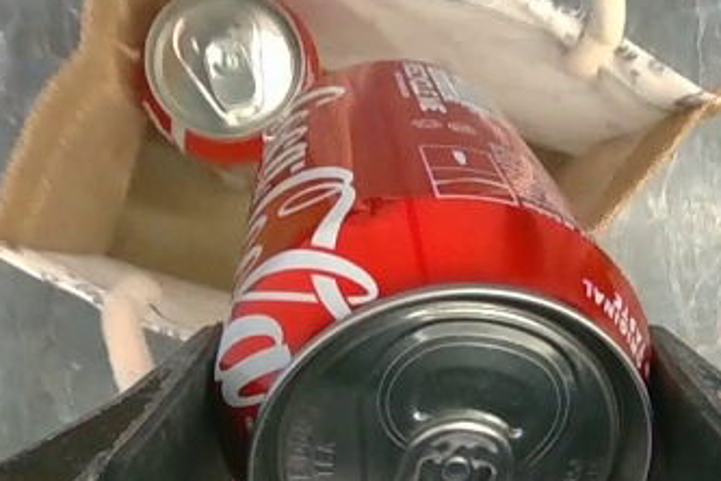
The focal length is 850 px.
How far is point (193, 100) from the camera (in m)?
0.289
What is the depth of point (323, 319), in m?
0.104
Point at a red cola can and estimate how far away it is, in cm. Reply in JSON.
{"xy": [436, 352], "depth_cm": 10.4}
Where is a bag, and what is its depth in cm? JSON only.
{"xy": [100, 209], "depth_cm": 35.7}
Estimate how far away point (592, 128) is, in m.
0.340
